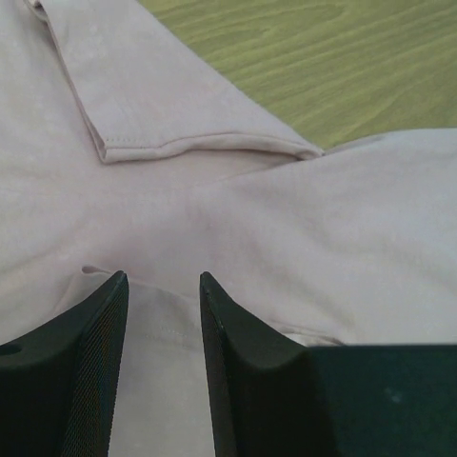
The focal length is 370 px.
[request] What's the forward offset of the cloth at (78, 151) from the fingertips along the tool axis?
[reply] 80 millimetres
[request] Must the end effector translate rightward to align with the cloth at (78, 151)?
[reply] nope
